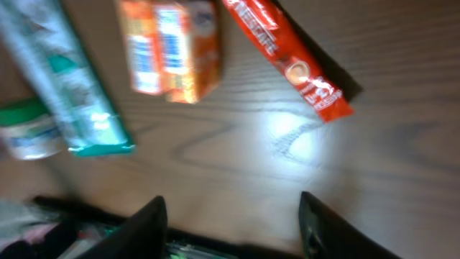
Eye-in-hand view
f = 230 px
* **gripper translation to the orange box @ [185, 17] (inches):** left: 1 / up: 3 / forward: 4
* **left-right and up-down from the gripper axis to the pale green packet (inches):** left: 9 / up: 2
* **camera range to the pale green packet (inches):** 12
